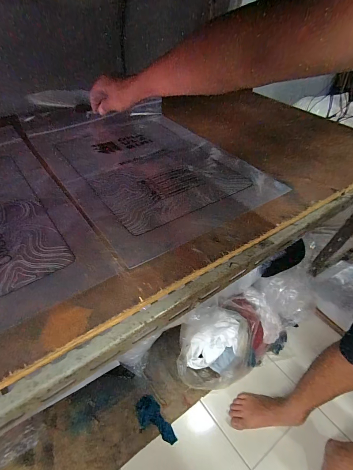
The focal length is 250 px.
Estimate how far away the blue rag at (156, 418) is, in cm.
76.3
